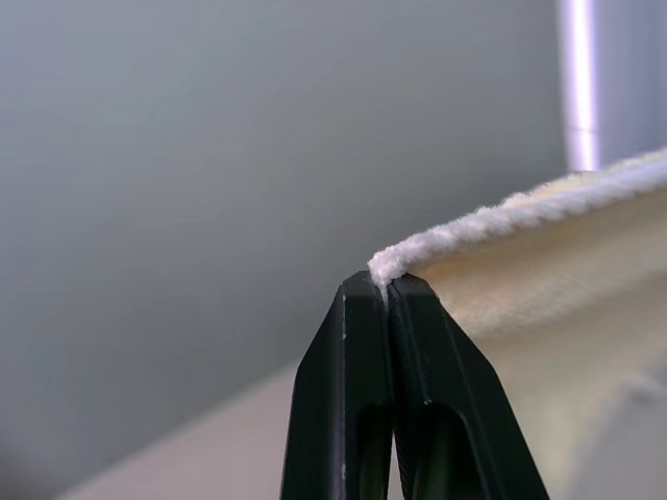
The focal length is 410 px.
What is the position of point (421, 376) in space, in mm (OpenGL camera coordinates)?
(13, -19, -63)

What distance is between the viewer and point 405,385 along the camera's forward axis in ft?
0.218

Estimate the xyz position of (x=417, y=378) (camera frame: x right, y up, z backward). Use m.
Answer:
(0.013, -0.020, -0.063)

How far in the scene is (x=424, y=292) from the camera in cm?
8.1

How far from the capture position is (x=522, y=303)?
0.359 feet

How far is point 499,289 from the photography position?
10.3cm

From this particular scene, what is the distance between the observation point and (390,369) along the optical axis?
0.068 m

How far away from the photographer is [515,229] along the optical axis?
0.089 metres

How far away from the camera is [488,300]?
104 mm

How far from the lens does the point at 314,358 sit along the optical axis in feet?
0.233

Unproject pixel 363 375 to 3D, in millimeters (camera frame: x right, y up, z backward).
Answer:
(5, -19, -64)

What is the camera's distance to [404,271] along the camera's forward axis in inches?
3.54

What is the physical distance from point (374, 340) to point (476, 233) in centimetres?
3.5
